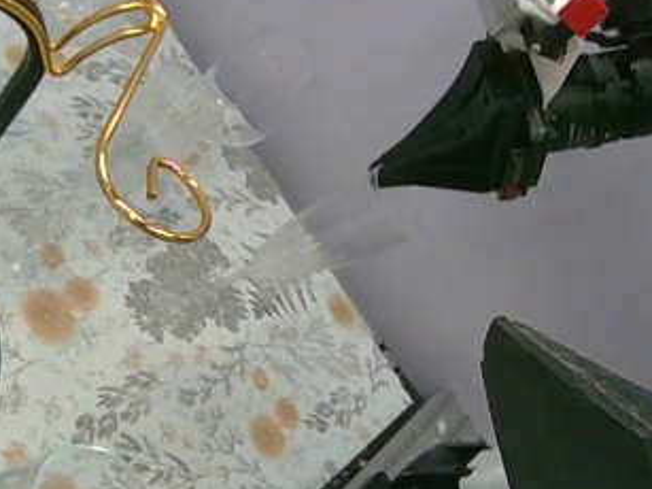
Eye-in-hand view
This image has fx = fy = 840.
<question>For the point at (x=517, y=409) and the point at (x=398, y=290), whose distance to the camera is larger? Reply in plain English.</question>
<answer>The more distant is the point at (x=398, y=290).</answer>
<question>For the point at (x=472, y=356) and the point at (x=90, y=371), whose distance to the camera is larger? Reply in plain English.</question>
<answer>The more distant is the point at (x=472, y=356).</answer>
<question>For the point at (x=374, y=388) and the point at (x=32, y=5), whose distance to the camera is larger? Reply in plain English.</question>
<answer>The more distant is the point at (x=374, y=388).</answer>
